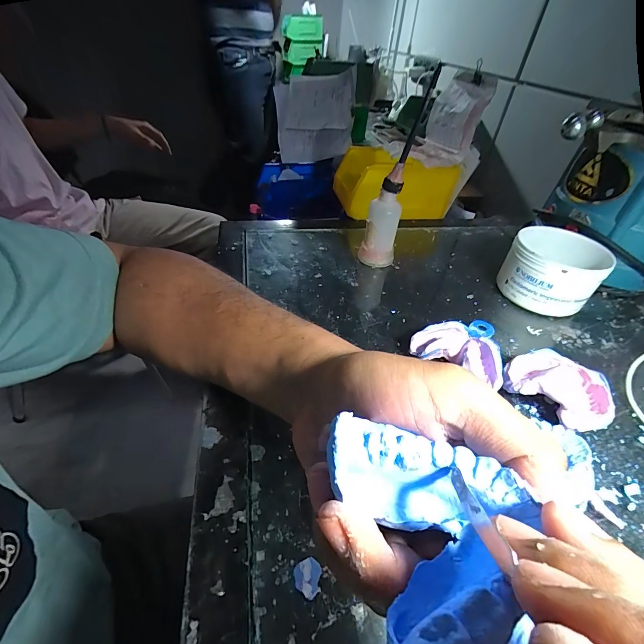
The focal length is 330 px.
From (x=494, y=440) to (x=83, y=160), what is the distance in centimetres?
157.1

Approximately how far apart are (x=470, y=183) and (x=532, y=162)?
6.95 inches

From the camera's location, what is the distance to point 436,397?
12.1cm

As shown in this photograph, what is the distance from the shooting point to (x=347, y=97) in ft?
1.982

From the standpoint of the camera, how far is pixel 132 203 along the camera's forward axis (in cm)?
101.8

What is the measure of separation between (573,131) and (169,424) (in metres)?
1.167

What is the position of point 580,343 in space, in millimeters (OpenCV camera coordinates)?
(256, 21, 328)

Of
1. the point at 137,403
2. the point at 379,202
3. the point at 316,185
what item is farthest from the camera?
the point at 137,403

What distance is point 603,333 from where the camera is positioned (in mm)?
341

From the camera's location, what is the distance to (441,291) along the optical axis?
0.376 metres

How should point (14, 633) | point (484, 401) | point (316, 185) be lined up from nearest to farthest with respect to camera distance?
point (484, 401) → point (14, 633) → point (316, 185)

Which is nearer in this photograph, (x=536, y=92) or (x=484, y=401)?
(x=484, y=401)

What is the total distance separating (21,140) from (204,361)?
996mm

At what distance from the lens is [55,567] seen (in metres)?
0.269

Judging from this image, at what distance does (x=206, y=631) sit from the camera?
15.8 cm

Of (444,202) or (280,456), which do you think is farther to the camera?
(444,202)

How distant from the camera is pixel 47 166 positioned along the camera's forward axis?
2.805 ft

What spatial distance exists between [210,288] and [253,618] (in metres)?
0.190

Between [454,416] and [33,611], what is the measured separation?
32.6 centimetres

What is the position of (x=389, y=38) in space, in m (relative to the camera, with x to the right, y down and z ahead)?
(0.236, -0.997, 1.166)

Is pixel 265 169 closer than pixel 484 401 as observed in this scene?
No

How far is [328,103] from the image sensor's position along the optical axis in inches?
24.95

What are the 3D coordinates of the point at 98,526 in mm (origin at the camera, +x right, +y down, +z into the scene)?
(-260, 238, 385)
